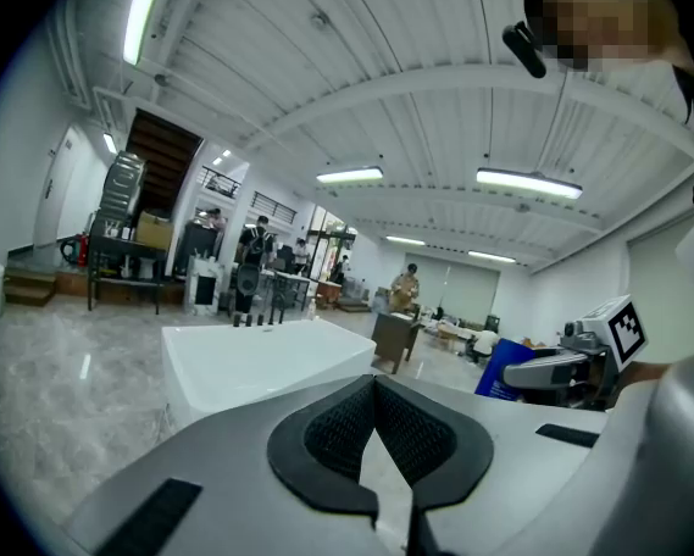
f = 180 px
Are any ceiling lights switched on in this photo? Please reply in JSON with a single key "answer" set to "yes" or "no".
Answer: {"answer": "yes"}
need distance the bathtub located at 256,359 to the point at 243,370
Answer: roughly 0.14m
Camera-to-point at 243,370 range?
Answer: roughly 0.80m
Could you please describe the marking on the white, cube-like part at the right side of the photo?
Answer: It has a black square marker with a blocky white pattern inside it.
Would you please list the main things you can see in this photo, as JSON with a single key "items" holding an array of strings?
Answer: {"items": ["gripper jaws", "white tub", "people", "tables", "cardboard box", "ceiling lights", "blue object", "black-and-white square marker"]}
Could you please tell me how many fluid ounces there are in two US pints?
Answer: There are 32 US fluid ounces in two US pints.
